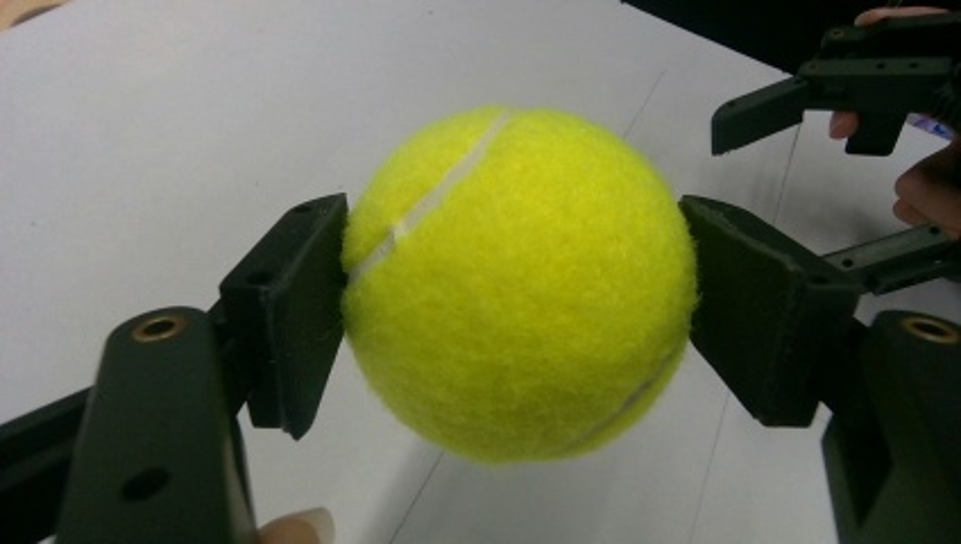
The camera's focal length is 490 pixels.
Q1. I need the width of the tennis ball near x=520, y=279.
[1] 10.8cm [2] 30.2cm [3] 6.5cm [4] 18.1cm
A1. 3

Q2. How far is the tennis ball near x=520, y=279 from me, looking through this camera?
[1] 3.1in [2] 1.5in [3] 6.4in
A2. 1

